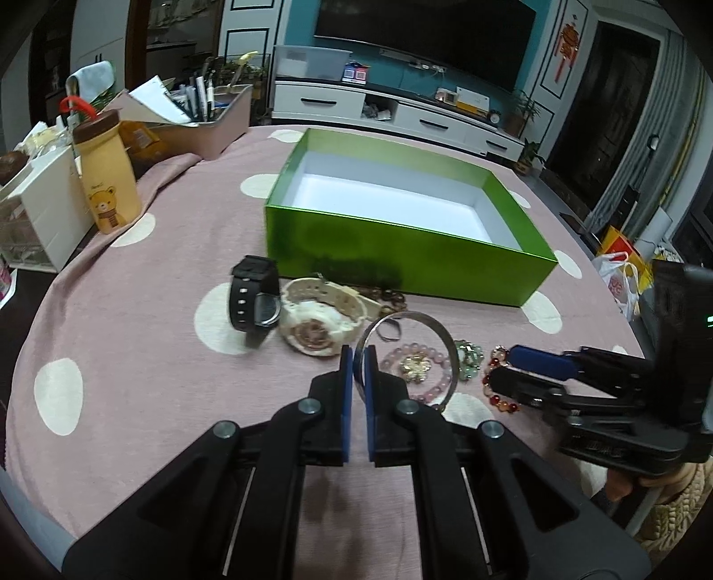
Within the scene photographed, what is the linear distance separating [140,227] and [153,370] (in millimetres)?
188

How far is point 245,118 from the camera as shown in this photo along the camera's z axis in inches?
17.24

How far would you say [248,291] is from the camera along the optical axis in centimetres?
15.0

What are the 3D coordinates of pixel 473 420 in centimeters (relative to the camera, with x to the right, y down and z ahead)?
(9.0, 10.6, 17.9)

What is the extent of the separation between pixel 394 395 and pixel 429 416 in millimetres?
17

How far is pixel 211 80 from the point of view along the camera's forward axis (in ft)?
1.07

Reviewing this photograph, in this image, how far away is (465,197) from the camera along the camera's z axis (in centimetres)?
39.3

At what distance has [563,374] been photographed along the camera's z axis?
14.7 cm

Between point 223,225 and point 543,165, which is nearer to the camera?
point 223,225

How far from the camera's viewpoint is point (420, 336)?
0.739 ft

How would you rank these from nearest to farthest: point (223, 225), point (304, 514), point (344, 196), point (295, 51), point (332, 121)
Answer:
point (304, 514), point (223, 225), point (344, 196), point (295, 51), point (332, 121)

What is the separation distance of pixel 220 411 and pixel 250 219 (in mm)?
207

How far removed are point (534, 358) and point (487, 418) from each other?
61mm

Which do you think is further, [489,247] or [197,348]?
[489,247]

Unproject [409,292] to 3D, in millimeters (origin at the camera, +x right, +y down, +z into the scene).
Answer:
(50, 9, 256)

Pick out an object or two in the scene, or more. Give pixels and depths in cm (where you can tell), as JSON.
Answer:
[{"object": "TV cabinet", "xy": [392, 116], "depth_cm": 168.5}, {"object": "yellow bear bottle", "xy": [107, 183]}, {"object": "cream watch", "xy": [319, 319], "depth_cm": 17.1}, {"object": "white container", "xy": [36, 214]}, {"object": "pen tray", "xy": [210, 121], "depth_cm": 34.6}, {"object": "open green box", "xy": [401, 254], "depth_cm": 21.7}]

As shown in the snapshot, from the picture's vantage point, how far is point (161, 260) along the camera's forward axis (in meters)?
0.22

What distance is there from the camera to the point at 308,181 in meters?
0.35
